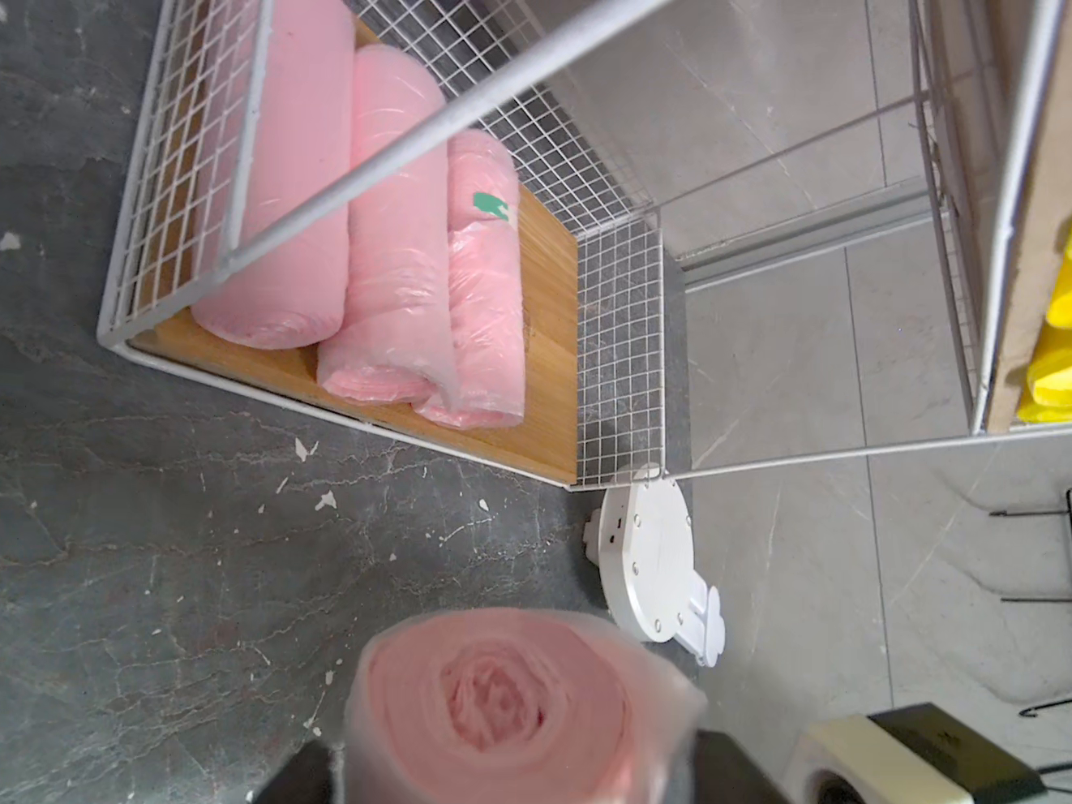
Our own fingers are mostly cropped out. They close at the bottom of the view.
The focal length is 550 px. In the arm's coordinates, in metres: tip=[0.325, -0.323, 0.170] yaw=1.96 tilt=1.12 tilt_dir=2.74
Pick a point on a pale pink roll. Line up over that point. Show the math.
Pale pink roll: pixel (276, 306)
Where the gripper would land: (515, 774)
Gap right in the image ≈ 0.005 m, ignoring height (the point only appears left of the landing spot because of the viewpoint)
Gap up in the image ≈ 0.116 m
Image right, in the arm's axes = (cos(yaw), sin(yaw)) = (cos(1.96), sin(1.96)) = (-0.379, 0.925)
Image up, in the arm's axes = (-sin(yaw), cos(yaw)) = (-0.925, -0.379)
Move = gap right × image right + gap up × image up = 0.005 × (-0.379, 0.925) + 0.116 × (-0.925, -0.379) = (-0.109, -0.039) m
New position = tip + move = (0.325, -0.323) + (-0.109, -0.039) = (0.216, -0.362) m
Distance to move = √((-0.109)² + (-0.039)²) = 0.116 m
Already lined up (within 0.02 m)? 0.116 ≥ 0.02, so no
